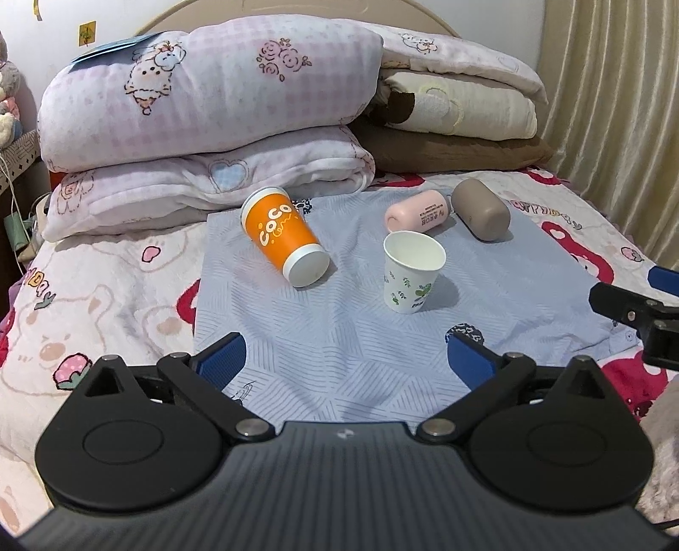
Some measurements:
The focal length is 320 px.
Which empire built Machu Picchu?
The Inca Empire

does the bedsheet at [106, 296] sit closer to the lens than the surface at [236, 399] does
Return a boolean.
False

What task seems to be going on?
A gripper seems about to pick up or rearrange the cups and other items on the cloth.

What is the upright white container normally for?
Holding drinks

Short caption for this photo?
Gripper facing items on a bed

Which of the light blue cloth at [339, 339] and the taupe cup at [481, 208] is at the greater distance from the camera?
taupe cup

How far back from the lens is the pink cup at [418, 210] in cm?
46.7

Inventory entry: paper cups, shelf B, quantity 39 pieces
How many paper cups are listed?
The entry lists 39 pieces.

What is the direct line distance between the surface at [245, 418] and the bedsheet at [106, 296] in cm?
39.3

